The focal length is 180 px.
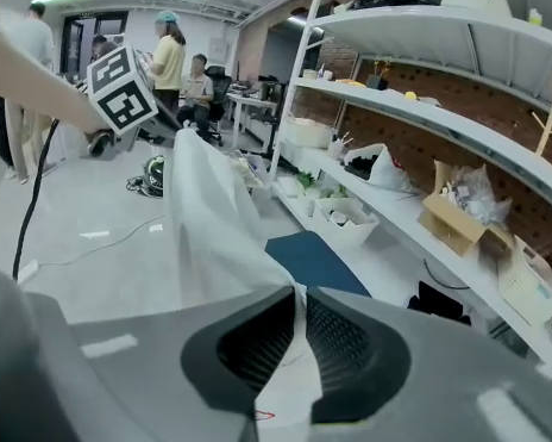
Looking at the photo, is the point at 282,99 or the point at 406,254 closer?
the point at 406,254

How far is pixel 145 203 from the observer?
1259 mm

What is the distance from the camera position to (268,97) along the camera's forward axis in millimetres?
2271

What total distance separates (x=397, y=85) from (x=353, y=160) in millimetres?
805

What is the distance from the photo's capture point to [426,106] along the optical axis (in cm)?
41.4

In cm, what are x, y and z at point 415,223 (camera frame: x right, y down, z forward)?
(54.3, 2.2, 57.9)

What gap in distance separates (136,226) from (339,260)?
1.244m

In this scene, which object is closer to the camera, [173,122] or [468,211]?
[173,122]

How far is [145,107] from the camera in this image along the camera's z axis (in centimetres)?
18.1

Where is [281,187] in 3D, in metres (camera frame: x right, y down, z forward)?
(0.040, -0.268, 1.426)

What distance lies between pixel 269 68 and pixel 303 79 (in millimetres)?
1102

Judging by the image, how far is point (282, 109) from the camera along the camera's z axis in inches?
73.99

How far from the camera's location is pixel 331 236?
94.1 cm

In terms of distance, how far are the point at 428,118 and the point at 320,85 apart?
0.647 metres

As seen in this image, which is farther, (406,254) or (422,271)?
(406,254)

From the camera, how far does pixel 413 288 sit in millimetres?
841

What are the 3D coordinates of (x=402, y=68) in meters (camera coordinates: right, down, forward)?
(0.901, -1.106, 0.829)

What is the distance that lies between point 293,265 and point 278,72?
74.35 inches

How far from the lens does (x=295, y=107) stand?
2.008 meters

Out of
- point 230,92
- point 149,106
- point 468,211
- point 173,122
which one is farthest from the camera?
point 230,92

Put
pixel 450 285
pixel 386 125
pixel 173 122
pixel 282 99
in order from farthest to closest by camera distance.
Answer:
1. pixel 282 99
2. pixel 386 125
3. pixel 450 285
4. pixel 173 122

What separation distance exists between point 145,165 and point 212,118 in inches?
58.86

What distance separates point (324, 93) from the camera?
157.6 cm
